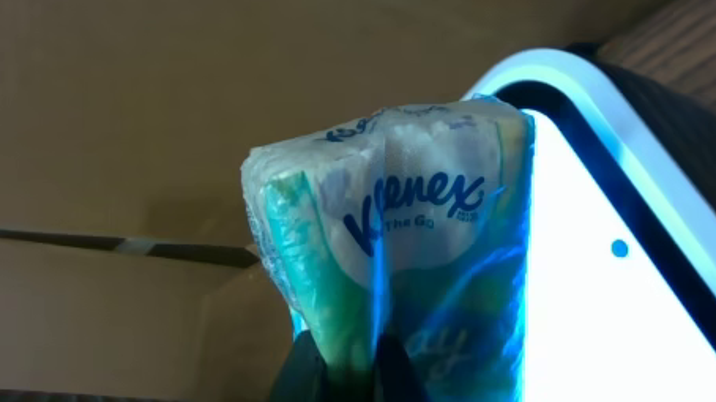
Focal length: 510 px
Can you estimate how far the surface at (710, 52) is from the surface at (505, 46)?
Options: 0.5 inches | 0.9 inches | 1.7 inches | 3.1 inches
3.1 inches
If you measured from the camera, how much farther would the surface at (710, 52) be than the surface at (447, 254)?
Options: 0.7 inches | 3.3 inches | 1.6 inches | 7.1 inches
3.3 inches
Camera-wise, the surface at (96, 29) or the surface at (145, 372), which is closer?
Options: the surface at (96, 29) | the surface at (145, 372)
the surface at (96, 29)
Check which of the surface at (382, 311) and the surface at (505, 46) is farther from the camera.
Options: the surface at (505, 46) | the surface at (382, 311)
the surface at (505, 46)
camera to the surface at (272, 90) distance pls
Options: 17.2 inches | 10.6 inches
10.6 inches
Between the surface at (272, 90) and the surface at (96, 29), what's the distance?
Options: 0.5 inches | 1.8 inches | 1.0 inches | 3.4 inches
3.4 inches
